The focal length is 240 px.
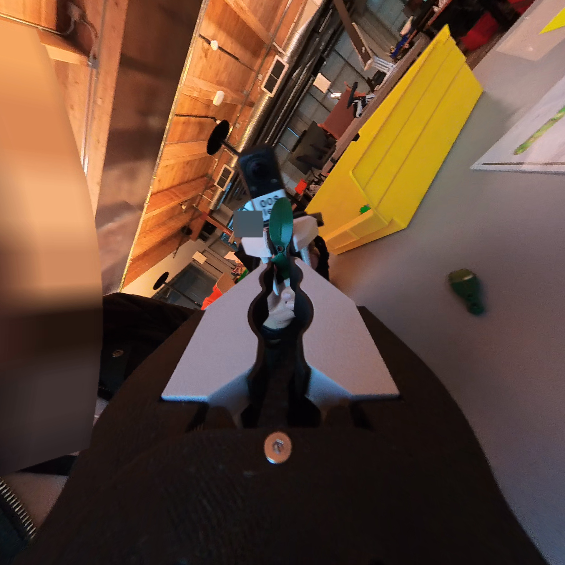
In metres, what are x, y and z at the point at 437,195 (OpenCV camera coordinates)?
(0.184, -0.103, 0.281)

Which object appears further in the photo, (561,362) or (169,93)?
(169,93)

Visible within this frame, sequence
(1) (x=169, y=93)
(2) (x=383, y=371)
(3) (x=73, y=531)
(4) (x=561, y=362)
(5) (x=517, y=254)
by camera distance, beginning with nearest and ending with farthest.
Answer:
(3) (x=73, y=531) → (2) (x=383, y=371) → (4) (x=561, y=362) → (5) (x=517, y=254) → (1) (x=169, y=93)

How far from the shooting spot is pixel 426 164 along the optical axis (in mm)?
305

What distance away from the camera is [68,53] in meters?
2.12

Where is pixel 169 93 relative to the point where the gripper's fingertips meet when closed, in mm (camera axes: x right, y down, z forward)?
(-1494, -2492, 2988)

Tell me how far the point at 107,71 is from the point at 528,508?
3722mm

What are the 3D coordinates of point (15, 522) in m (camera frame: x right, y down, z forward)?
(-0.206, 0.185, 0.183)

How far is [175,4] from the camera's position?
2.50 metres

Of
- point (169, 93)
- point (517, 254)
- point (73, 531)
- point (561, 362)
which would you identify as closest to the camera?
point (73, 531)

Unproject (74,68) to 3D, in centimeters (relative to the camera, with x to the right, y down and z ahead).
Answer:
(-212.9, -219.2, 243.1)

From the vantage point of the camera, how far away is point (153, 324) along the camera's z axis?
1.248 feet

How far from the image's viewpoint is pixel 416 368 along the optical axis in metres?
0.07

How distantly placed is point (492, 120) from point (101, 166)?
3.93 m

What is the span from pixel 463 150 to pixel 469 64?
4.01 meters

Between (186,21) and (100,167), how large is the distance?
1.96 meters

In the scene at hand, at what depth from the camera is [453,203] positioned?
245 mm

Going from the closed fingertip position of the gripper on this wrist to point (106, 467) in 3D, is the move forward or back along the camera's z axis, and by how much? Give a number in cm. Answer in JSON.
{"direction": "back", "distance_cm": 10.3}

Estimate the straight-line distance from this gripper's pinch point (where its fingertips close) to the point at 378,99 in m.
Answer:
1.54

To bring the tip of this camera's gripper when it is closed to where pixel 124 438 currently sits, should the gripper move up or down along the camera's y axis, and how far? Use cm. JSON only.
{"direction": "down", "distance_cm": 5.0}

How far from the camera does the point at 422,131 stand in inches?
11.93

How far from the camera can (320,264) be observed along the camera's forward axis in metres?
0.25

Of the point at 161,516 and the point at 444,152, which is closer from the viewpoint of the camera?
the point at 161,516

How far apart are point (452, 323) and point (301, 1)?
23.754 feet

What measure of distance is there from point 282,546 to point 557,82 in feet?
1.26

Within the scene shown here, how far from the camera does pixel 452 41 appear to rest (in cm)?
32.5

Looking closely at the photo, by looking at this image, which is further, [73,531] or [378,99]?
[378,99]
